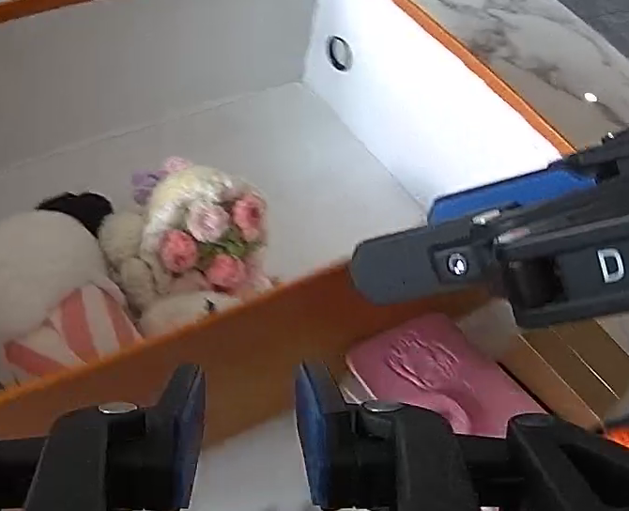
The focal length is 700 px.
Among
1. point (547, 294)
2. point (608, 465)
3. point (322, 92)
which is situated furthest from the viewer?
point (322, 92)

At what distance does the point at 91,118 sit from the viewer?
40.6 centimetres

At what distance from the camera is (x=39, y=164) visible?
39.7cm

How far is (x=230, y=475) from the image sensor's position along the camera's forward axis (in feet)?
0.996

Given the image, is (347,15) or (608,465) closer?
(608,465)

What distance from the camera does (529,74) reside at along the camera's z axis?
22.03 inches

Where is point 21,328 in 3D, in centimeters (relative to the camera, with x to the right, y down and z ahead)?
(-11.4, 3.0, 25.7)

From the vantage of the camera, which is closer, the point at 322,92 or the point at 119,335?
the point at 119,335

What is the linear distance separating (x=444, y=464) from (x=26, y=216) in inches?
10.17

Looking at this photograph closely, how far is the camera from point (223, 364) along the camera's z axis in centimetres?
25.2

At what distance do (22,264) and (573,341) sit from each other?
25.0 cm

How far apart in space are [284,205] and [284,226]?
0.71 inches

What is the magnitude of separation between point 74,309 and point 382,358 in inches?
5.17

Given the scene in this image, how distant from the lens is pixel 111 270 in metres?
0.298

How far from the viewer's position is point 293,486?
0.306 meters

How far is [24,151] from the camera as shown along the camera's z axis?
0.391m

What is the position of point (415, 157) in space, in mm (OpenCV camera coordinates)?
(62, -59, 422)

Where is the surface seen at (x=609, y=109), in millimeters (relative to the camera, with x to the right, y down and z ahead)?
(253, -120, 549)

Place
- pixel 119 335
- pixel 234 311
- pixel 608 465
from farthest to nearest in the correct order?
pixel 119 335 → pixel 234 311 → pixel 608 465

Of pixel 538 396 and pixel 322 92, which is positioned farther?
pixel 322 92

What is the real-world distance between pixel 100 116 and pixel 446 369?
25.6 cm

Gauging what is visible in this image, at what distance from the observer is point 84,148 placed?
411 mm
